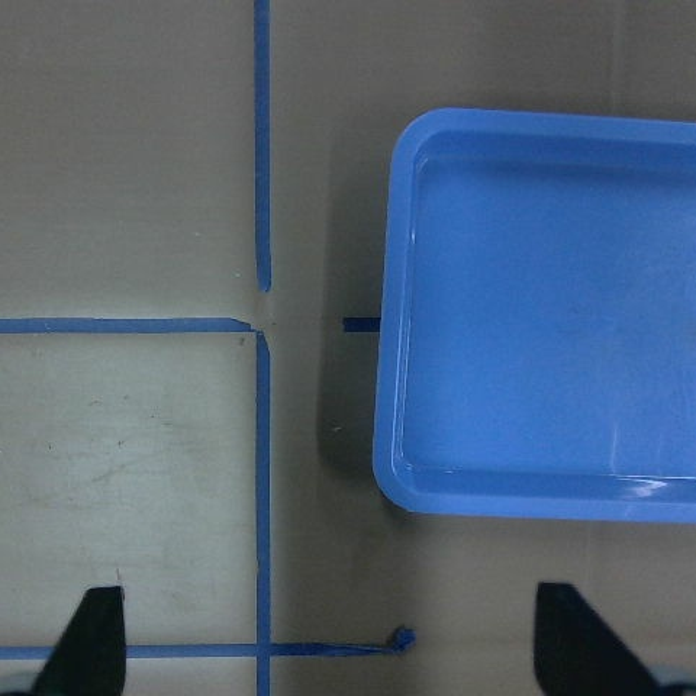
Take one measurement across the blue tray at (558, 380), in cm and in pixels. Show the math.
Actual span ~ 26.5 cm
Edges: (555, 516), (574, 117)
Span in the image = sqrt((574 - 555)**2 + (516 - 117)**2) = 399 px
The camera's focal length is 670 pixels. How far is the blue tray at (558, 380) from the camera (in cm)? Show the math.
Distance from the camera = focal length * actual span / span in the image = 670 * 26.5 / 399 = 44.5 cm
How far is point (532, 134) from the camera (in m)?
0.429
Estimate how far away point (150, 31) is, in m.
0.450
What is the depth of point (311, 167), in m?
0.461
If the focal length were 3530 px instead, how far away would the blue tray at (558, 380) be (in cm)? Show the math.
Distance from the camera = focal length * actual span / span in the image = 3530 * 26.5 / 399 = 234.4 cm
